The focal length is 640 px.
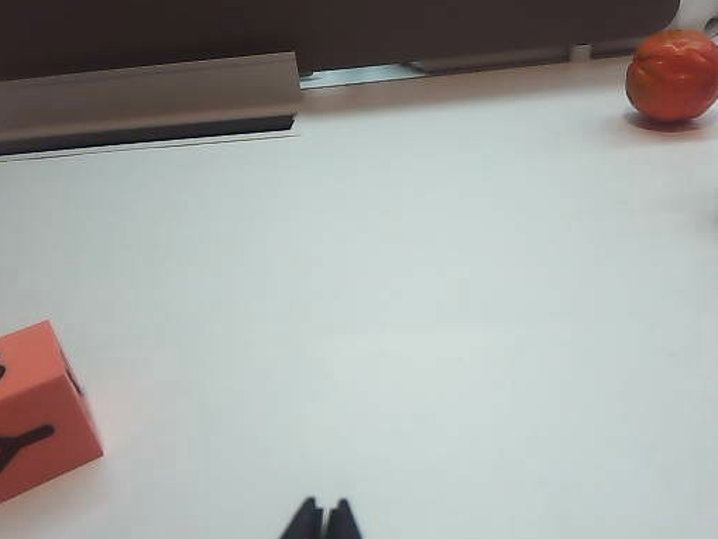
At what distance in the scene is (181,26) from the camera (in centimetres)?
72.7

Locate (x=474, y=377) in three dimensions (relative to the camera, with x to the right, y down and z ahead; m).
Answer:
(0.057, 0.053, 0.315)

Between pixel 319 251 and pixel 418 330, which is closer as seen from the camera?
pixel 418 330

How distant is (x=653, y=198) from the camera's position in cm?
44.2

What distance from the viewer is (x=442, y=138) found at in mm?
583

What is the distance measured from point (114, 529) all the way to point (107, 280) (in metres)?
0.21

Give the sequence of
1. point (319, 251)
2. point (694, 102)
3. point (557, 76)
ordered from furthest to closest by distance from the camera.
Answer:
point (557, 76), point (694, 102), point (319, 251)

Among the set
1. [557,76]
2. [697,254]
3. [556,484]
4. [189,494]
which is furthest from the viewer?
[557,76]

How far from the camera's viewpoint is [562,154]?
20.59 inches

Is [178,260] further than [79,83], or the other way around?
[79,83]

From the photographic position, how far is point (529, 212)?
17.60 inches

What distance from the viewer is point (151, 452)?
11.96 inches

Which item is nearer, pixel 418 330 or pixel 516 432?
pixel 516 432

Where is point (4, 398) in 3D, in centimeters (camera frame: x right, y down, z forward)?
(-14.6, 5.3, 27.2)

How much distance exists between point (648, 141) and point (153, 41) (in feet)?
1.77

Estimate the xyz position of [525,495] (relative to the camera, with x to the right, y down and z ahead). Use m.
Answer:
(0.067, 0.091, 0.254)

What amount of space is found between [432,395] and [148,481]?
13.4 cm

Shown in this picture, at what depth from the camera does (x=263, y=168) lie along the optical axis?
1.899 ft

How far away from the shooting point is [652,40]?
1.723ft

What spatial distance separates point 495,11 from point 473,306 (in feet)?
1.49

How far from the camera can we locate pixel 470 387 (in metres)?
0.31

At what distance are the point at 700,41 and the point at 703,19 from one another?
0.918 feet

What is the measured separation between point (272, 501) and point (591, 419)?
14.3 cm
